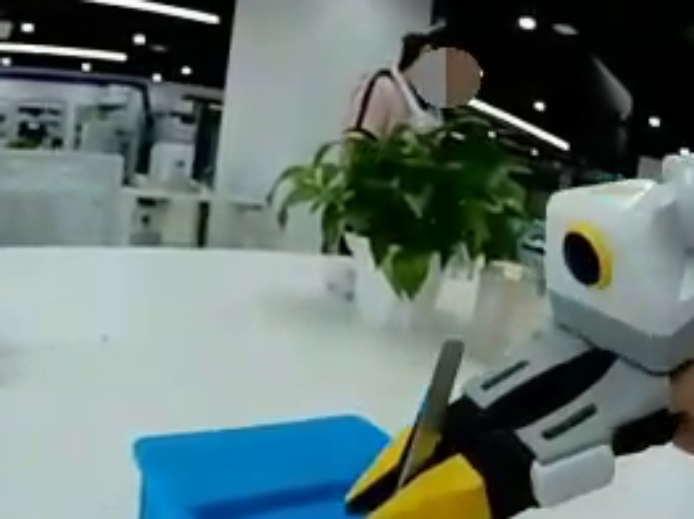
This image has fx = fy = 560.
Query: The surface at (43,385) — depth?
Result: 43.1 cm
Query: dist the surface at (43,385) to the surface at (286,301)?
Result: 49.7 cm
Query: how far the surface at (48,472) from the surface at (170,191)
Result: 297.1 cm
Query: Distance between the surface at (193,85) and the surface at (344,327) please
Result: 463.1 cm
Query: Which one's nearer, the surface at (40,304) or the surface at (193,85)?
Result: the surface at (40,304)
